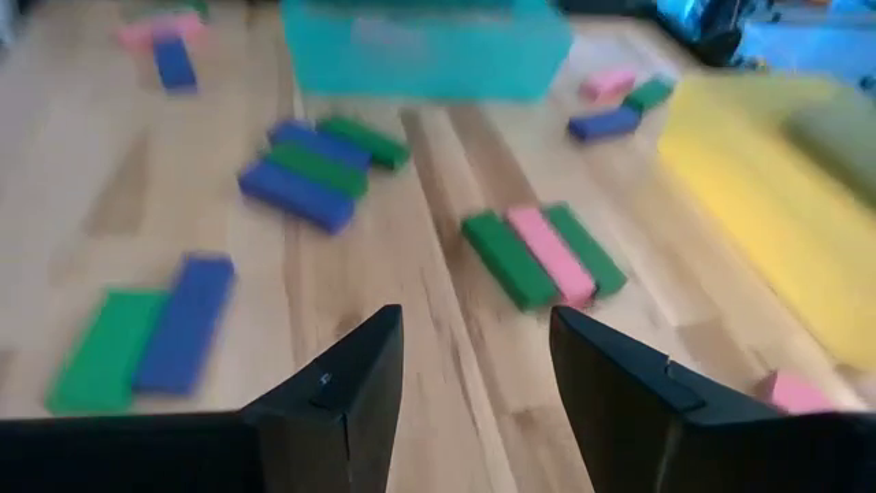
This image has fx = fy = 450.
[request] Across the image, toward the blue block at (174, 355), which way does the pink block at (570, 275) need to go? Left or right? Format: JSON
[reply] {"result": "left"}
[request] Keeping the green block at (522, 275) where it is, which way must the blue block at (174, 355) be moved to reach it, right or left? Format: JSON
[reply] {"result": "right"}
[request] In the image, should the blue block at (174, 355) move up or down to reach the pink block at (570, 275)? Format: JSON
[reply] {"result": "up"}
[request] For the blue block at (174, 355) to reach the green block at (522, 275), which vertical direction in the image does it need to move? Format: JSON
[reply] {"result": "up"}
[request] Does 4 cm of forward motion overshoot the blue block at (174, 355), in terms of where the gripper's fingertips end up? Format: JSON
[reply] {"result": false}
